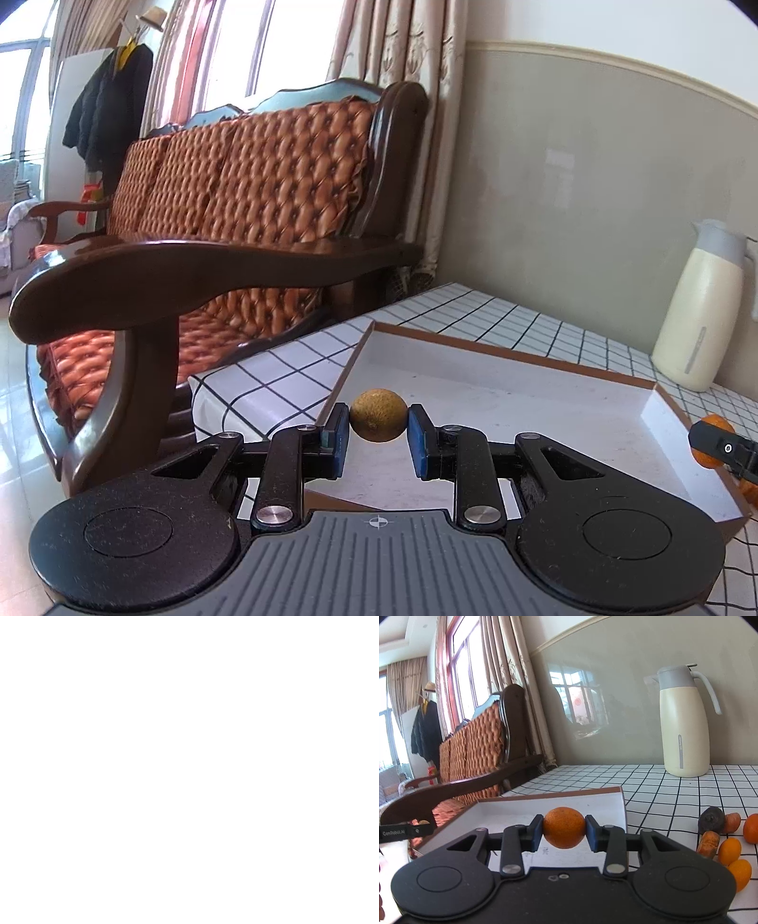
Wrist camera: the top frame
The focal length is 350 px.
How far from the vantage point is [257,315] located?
71.0cm

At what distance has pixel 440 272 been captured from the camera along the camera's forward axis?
0.774 metres

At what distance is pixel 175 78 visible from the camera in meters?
1.207

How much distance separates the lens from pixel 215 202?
820mm

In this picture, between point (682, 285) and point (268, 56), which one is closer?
point (682, 285)

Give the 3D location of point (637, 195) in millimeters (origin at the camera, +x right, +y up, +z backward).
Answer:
(483, 248, -495)

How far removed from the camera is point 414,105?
0.594m

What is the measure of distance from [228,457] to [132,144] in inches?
76.57

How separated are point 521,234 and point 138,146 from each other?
166.0cm

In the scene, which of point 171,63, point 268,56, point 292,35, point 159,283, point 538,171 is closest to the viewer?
point 159,283

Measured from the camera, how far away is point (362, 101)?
0.611 m

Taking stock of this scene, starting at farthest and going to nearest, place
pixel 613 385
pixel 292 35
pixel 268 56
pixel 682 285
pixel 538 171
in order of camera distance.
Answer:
1. pixel 268 56
2. pixel 292 35
3. pixel 538 171
4. pixel 682 285
5. pixel 613 385

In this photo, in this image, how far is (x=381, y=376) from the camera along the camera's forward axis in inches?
12.96

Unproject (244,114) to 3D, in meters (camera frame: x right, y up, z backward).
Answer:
(-0.389, 0.623, -0.838)

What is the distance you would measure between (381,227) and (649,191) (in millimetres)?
530

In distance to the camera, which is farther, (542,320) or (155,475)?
(542,320)

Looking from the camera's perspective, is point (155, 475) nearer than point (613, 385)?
Yes

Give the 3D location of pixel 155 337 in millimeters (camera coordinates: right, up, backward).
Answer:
(-229, -9, -311)

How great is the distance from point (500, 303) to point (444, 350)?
347mm

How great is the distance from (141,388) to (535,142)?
76.3cm

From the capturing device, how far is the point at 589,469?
0.072 meters

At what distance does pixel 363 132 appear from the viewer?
594 millimetres

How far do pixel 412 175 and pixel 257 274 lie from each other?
1.478 ft
